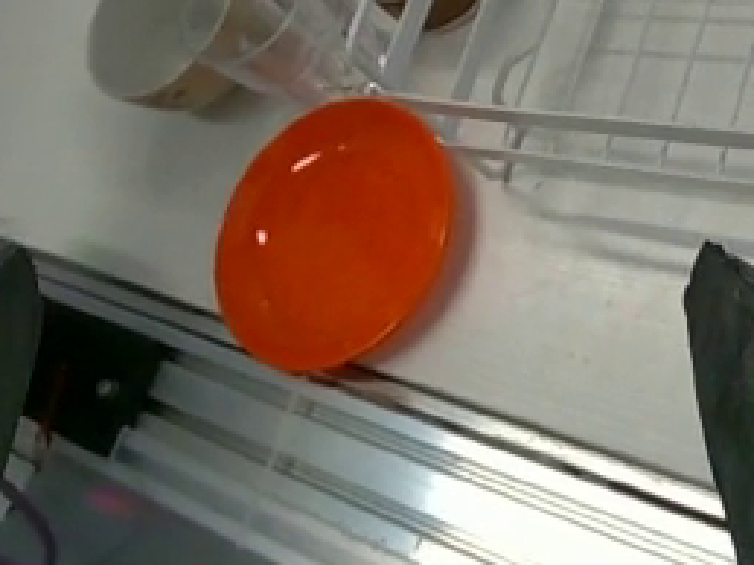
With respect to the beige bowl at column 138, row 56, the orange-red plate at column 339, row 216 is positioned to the right in the frame.
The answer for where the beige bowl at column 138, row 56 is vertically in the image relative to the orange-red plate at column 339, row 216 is up.
